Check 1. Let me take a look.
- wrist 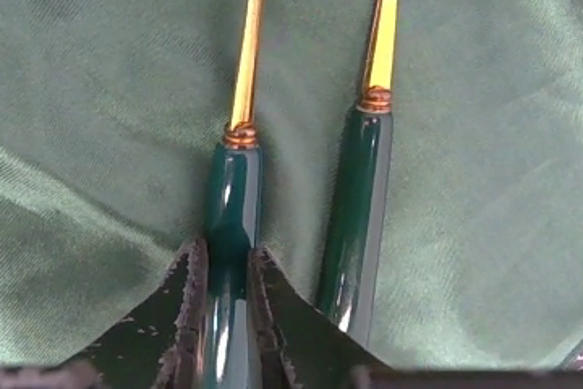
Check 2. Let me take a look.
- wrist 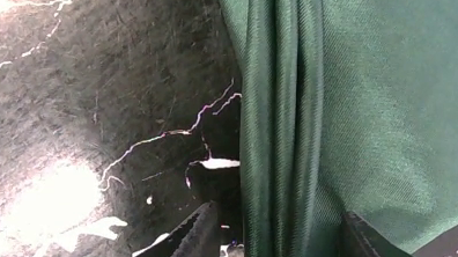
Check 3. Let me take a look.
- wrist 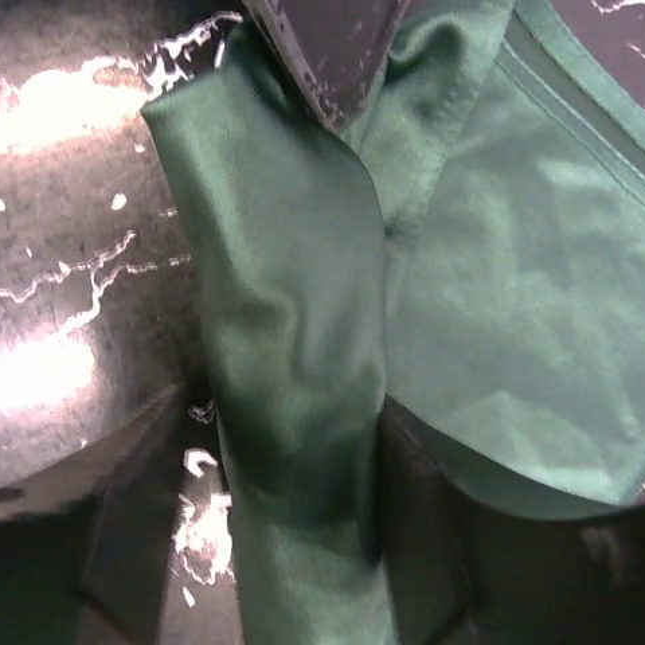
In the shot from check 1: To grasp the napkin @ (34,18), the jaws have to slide left.
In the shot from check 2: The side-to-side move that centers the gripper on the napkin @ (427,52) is 6 cm right.
